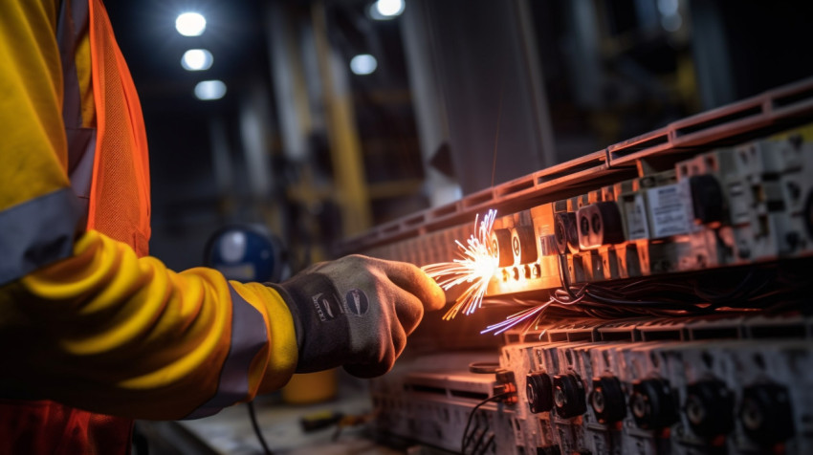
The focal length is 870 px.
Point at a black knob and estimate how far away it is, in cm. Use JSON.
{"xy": [709, 408], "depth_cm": 76.5}
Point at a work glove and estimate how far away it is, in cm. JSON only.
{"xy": [357, 313], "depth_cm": 100.3}
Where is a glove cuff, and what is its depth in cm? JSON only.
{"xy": [293, 314], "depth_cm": 96.4}
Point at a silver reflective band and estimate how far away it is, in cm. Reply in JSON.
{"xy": [236, 357], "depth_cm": 89.0}
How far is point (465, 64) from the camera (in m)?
1.481
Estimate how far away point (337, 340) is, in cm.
98.3
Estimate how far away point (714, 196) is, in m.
0.783
